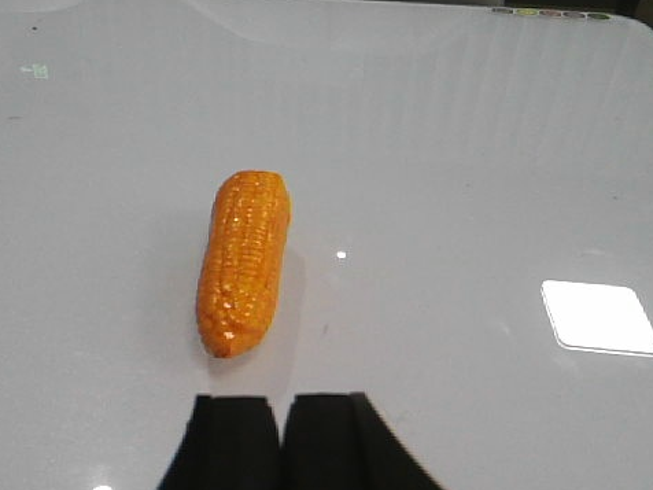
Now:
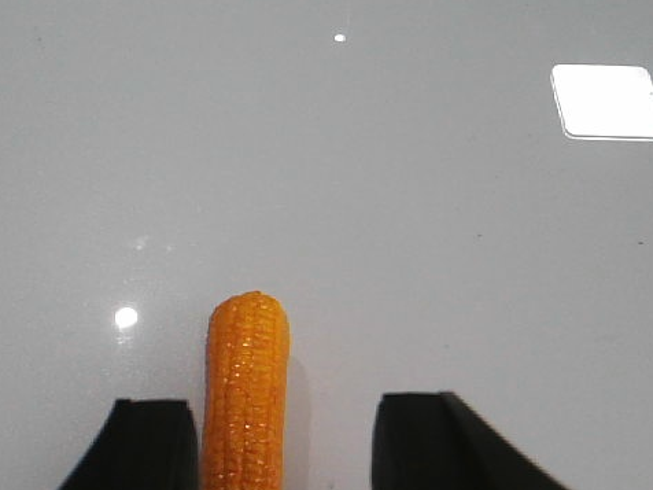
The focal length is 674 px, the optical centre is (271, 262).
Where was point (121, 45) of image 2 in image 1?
[157, 66]
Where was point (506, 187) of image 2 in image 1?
[492, 157]
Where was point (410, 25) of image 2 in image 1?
[407, 69]
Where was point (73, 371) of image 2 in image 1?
[83, 240]
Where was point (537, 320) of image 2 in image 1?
[522, 234]
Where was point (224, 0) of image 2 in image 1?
[248, 49]
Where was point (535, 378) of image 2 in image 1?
[522, 268]
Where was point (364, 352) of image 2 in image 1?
[358, 244]
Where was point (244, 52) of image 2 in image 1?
[263, 75]
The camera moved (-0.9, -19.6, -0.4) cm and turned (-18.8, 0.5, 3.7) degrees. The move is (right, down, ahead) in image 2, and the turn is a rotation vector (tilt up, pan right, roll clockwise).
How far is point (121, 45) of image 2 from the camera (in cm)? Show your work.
Same point in image 1: (157, 66)
Lens distortion: small
With the camera's turn undone = (157, 66) rotated by (18.8, -0.5, -3.7) degrees = (108, -201)
Disparity in y = -201 − 45 = -246 px
Pixels from centre = -201 − 262 = -463 px
Depth = (focal length × move down − pixels from centre × move ahead) / disparity = (674 × (-19.6) − (-463) × (-0.4)) / (-246) = (-13210.4 − 185.2) / (-246) = -13395.6 / (-246) = 54.5 cm
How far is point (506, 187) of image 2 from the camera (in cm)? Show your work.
Same point in image 1: (492, 157)
Lens distortion: small
With the camera's turn undone = (492, 157) rotated by (18.8, -0.5, -3.7) degrees = (496, -107)
Disparity in y = -107 − 187 = -294 px
Pixels from centre = -107 − 262 = -369 px
Depth = (focal length × move down − pixels from centre × move ahead) / disparity = (674 × (-19.6) − (-369) × (-0.4)) / (-294) = (-13210.4 − 147.6) / (-294) = -13358 / (-294) = 45.4 cm
